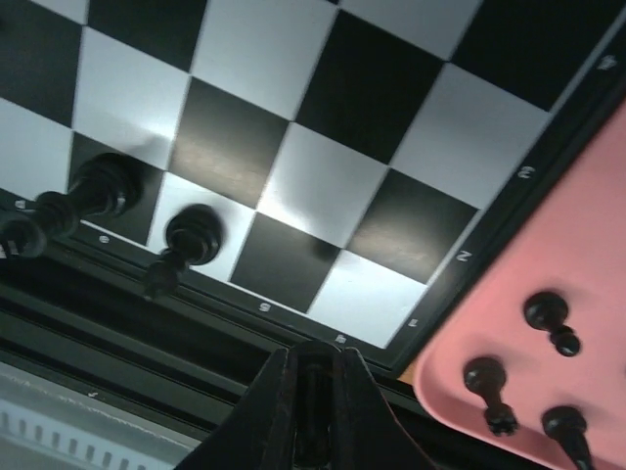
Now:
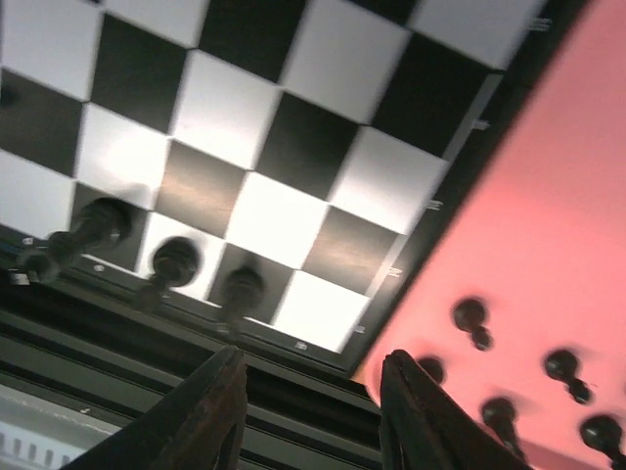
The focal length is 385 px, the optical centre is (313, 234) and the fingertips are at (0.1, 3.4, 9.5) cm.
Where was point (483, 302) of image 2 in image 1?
[564, 296]
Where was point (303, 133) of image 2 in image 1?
[363, 72]
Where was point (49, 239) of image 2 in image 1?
[37, 201]
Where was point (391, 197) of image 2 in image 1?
[469, 160]
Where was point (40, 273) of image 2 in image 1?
[21, 244]
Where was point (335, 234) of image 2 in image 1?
[393, 206]
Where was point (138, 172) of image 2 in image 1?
[150, 122]
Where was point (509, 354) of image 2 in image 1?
[586, 358]
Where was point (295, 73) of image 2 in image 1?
out of view
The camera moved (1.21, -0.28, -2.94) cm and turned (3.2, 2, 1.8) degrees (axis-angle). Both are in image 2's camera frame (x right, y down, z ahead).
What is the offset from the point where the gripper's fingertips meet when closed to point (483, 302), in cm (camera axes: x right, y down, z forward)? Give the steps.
Match in image 1: (564, 296)
Lens distortion: small
With the camera's turn undone = (564, 296) rotated by (-3.2, -2, -1.8) degrees = (550, 309)
Parallax in x = 550 − 483 = 67 px
Pixels from centre = 550 − 313 = 237 px
Depth = (focal length × move right − pixels from centre × move ahead) / parallax = (385 × 1.21 − 237 × (-2.94)) / 67 = (465.85 − (-696.78)) / 67 = 1162.63 / 67 = 17.4 cm
Right of the camera = (x − centre x) × depth / focal length = (483 − 313) × 17.4 / 385 = 7.7 cm
Down from the camera = (y − centre y) × depth / focal length = (302 − 234) × 17.4 / 385 = 3.1 cm
Offset = (right, down, depth) − fingertips = (7.7, 3.1, 17.4) − (0.1, 3.4, 9.5) = (7.6, -0.3, 7.9) cm
Would closing now pinch that exact spot? no
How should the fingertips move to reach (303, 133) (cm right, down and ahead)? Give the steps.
Match in image 1: (363, 72)
Lens distortion: small
With the camera's turn undone = (363, 72) rotated by (-3.2, -2, -1.8) degrees = (344, 96)
Parallax in x = 344 − 303 = 41 px
Pixels from centre = 344 − 313 = 31 px
Depth = (focal length × move right − pixels from centre × move ahead) / parallax = (385 × 1.21 − 31 × (-2.94)) / 41 = (465.85 − (-91.14)) / 41 = 556.99 / 41 = 13.6 cm
Right of the camera = (x − centre x) × depth / focal length = (303 − 313) × 13.6 / 385 = -0.4 cm
Down from the camera = (y − centre y) × depth / focal length = (133 − 234) × 13.6 / 385 = -3.6 cm
Offset = (right, down, depth) − fingertips = (-0.4, -3.6, 13.6) − (0.1, 3.4, 9.5) = (-0.5, -7.0, 4.1) cm
Would closing now pinch that exact spot? no
